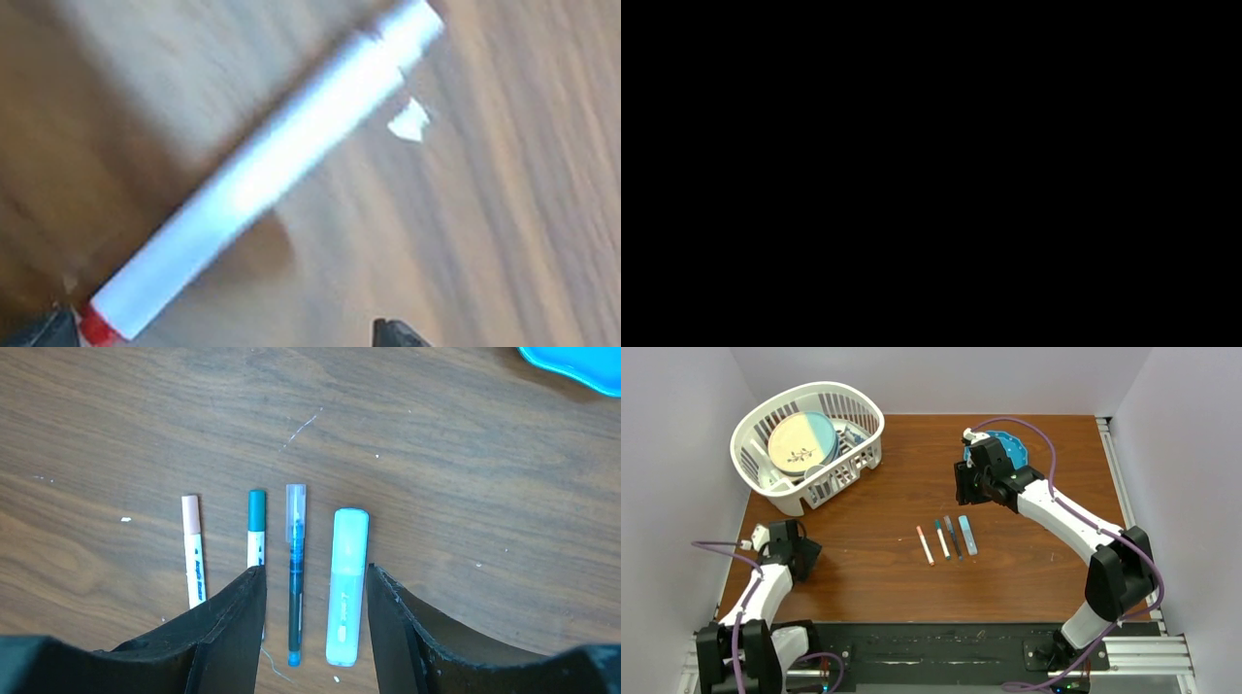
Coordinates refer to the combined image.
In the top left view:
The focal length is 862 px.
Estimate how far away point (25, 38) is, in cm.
13.2
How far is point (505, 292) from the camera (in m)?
0.190
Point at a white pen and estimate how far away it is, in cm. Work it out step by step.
Location: (259, 163)
Endpoints: (91, 344), (431, 6)
Span in pixels = √((431 - 91)² + (344 - 6)²) = 479 px
Real span ≈ 8.7 cm
Depth = focal length · real span / span in pixels = 862 · 8.7 / 479 = 15.7 cm
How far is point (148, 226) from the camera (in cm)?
15.1
